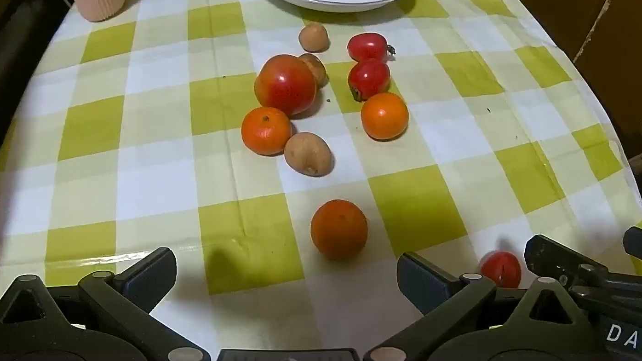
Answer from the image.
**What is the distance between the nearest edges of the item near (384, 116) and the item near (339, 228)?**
6.5 cm.

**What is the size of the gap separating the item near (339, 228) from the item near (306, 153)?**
2.8 cm.

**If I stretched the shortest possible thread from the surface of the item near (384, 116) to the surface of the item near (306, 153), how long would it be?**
3.5 cm.

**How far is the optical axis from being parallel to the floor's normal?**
30 degrees.

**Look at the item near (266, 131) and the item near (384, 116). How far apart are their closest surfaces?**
5.0 cm.

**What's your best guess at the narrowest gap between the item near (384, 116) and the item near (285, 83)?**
3.3 cm.

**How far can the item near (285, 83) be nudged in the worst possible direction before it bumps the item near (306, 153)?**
2.6 cm.

